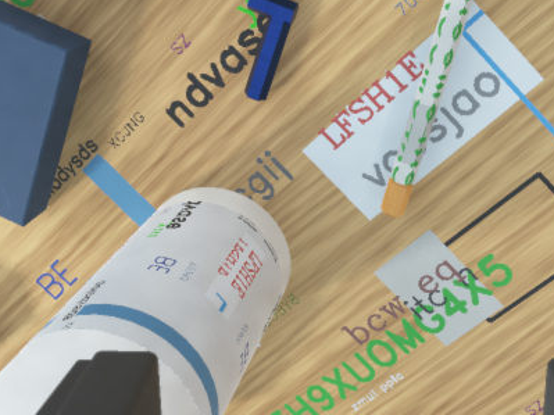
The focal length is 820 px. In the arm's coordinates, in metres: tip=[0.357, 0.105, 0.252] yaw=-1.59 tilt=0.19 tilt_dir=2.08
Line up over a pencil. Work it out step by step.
Pencil: at (439, 61)
Going straight down, the gripper lands at: (450, 46)
Offset right in the image: about -0.004 m
Offset up in the image: about -0.005 m
Image right, in the arm's axes = (cos(yaw), sin(yaw)) = (cos(-1.59), sin(-1.59)) = (-0.019, -1.000)
Image up, in the arm's axes = (-sin(yaw), cos(yaw)) = (1.000, -0.019)
Move = offset right * image right + offset up * image up = -0.004 * (-0.019, -1.000) + (-0.005) * (1.000, -0.019) = (-0.005, 0.004) m
Target = tip + move = (0.357, 0.105) + (-0.005, 0.004) = (0.352, 0.109) m
Length of the move = sqrt((-0.005)^2 + 0.004^2) = 0.006 m
Lined up already (within 0.02 m)? 0.006 < 0.02, so yes
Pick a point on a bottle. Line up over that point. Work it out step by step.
Bottle: at (165, 306)
Going straight down, the gripper lands at: (450, 46)
Offset right in the image: about -0.080 m
Offset up in the image: about -0.069 m
Image right, in the arm's axes = (cos(yaw), sin(yaw)) = (cos(-1.59), sin(-1.59)) = (-0.019, -1.000)
Image up, in the arm's axes = (-sin(yaw), cos(yaw)) = (1.000, -0.019)
Move = offset right * image right + offset up * image up = -0.080 * (-0.019, -1.000) + (-0.069) * (1.000, -0.019) = (-0.067, 0.081) m
Target = tip + move = (0.357, 0.105) + (-0.067, 0.081) = (0.290, 0.186) m
Length of the move = sqrt((-0.067)^2 + 0.081^2) = 0.105 m
Lined up already (within 0.02 m)? 0.105 >= 0.02, so no
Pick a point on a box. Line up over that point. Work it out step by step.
Box: at (10, 110)
Going straight down, the gripper lands at: (450, 46)
Offset right in the image: about -0.168 m
Offset up in the image: about -0.030 m
Image right, in the arm's axes = (cos(yaw), sin(yaw)) = (cos(-1.59), sin(-1.59)) = (-0.019, -1.000)
Image up, in the arm's axes = (-sin(yaw), cos(yaw)) = (1.000, -0.019)
Move = offset right * image right + offset up * image up = -0.168 * (-0.019, -1.000) + (-0.030) * (1.000, -0.019) = (-0.027, 0.169) m
Target = tip + move = (0.357, 0.105) + (-0.027, 0.169) = (0.330, 0.274) m
Length of the move = sqrt((-0.027)^2 + 0.169^2) = 0.171 m
Lined up already (within 0.02 m)? 0.171 >= 0.02, so no
